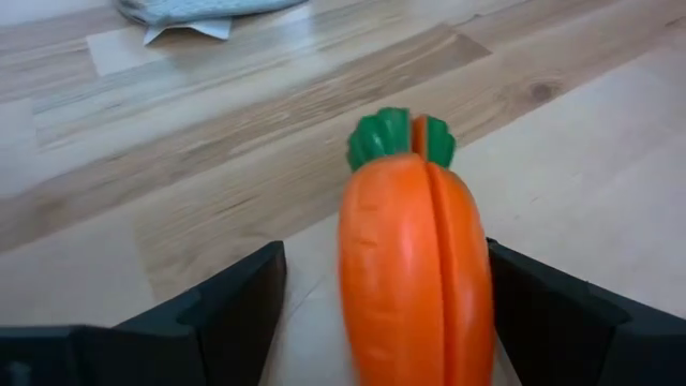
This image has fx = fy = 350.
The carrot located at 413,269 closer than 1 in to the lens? no
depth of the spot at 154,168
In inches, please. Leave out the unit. 5.3
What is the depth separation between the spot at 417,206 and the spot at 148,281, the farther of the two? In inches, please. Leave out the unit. 0.9
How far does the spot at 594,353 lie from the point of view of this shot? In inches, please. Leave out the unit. 2.4
